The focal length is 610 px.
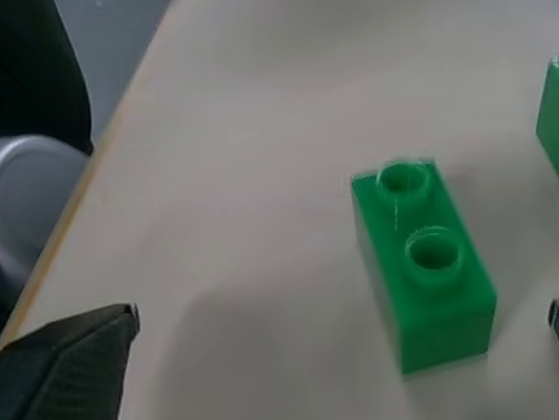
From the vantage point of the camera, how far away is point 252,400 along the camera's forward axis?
109 mm

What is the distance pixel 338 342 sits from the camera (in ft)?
0.37

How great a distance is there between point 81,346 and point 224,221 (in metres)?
0.07

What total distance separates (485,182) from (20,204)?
0.27 meters

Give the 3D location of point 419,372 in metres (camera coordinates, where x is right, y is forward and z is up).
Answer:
(0.025, 0.107, -0.029)

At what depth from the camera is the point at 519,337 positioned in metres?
0.11

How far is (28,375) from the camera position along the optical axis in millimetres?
68

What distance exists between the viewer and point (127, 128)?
16.7 cm

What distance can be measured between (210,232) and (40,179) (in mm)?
236

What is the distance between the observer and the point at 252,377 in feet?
0.37

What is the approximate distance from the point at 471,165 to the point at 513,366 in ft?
0.17

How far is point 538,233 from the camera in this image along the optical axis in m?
0.12

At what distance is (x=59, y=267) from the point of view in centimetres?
13.7

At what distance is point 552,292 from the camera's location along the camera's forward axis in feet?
0.37

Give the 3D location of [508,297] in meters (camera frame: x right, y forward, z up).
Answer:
(0.044, 0.113, -0.017)

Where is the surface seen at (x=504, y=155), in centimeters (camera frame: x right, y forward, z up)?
(5.2, 13.9, 1.3)

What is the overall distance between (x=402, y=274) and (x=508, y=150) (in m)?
0.06

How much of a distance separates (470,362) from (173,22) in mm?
147
